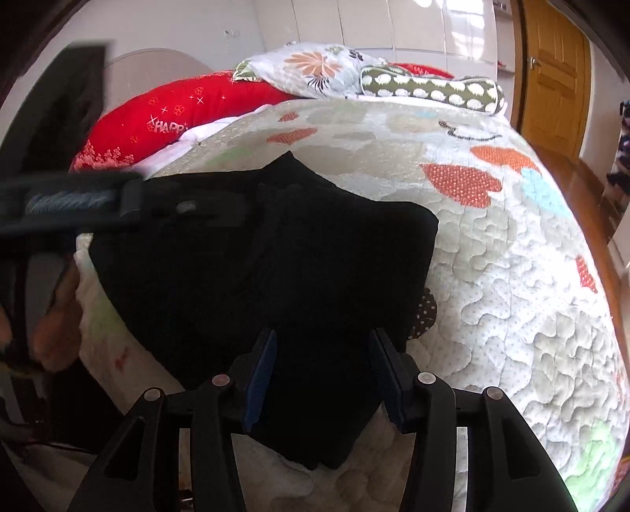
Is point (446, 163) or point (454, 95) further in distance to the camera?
point (454, 95)

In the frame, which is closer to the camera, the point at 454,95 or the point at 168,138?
the point at 454,95

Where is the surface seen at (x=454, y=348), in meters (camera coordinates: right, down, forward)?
(0.075, 0.043, 0.116)

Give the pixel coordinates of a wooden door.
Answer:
(551,75)

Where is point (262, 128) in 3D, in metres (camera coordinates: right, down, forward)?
(-0.127, -0.315, 0.458)

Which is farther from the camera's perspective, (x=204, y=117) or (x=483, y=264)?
(x=204, y=117)

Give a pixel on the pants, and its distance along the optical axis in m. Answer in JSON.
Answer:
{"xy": [295, 244], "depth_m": 0.161}

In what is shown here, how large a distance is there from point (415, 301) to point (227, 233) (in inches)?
5.72

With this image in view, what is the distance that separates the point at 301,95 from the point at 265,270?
2.356 ft

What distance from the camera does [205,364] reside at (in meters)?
0.124

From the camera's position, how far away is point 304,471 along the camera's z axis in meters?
0.088

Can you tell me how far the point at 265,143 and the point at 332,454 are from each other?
17.15 inches

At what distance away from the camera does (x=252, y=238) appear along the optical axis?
17.2 cm

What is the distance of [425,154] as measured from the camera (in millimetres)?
259

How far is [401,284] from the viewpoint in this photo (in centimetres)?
13.9

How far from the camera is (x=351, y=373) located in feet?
0.373

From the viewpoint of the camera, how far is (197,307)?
0.482ft

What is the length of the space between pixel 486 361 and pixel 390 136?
32.6 centimetres

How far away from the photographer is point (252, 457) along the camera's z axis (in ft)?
0.310
